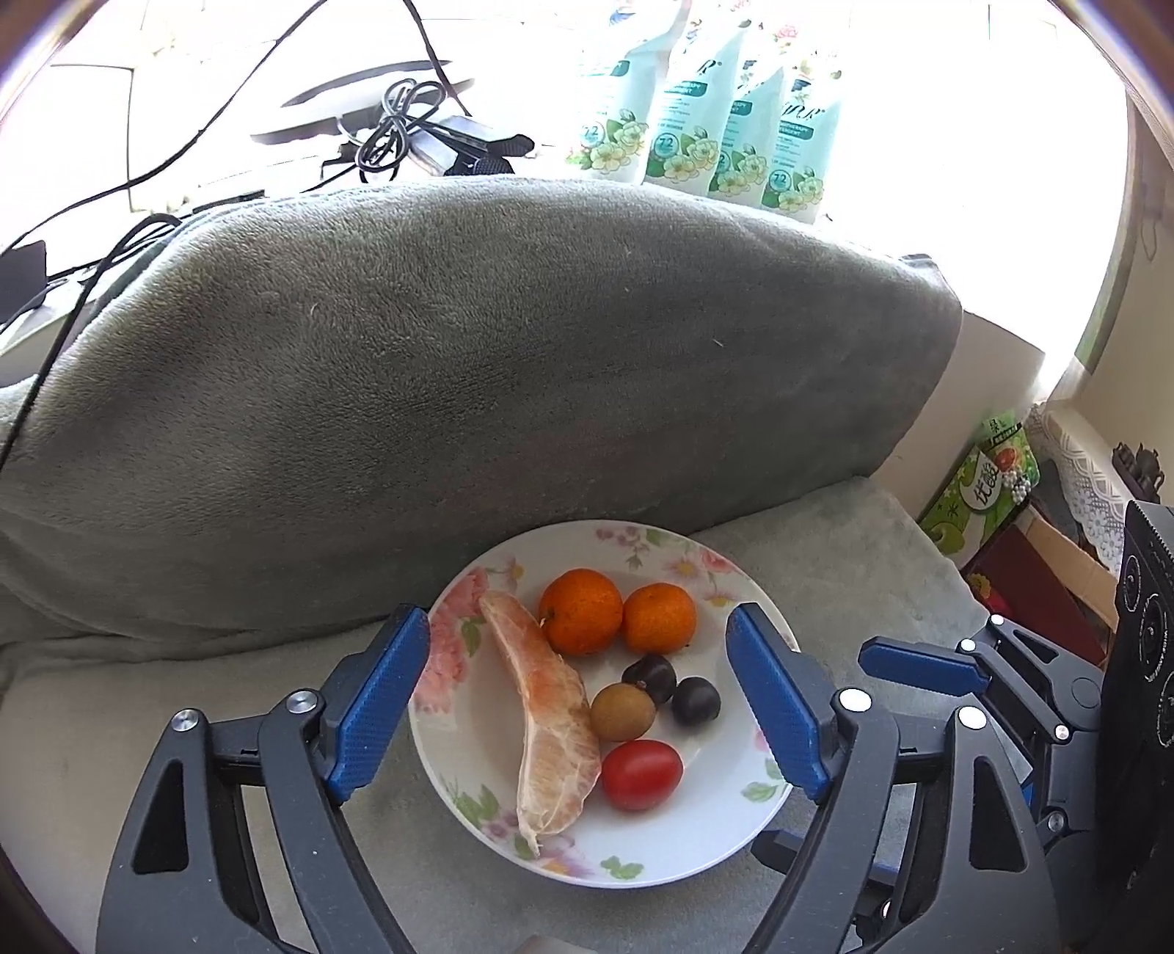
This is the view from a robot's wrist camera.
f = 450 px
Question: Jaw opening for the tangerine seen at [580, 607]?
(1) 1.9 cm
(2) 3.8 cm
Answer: (2)

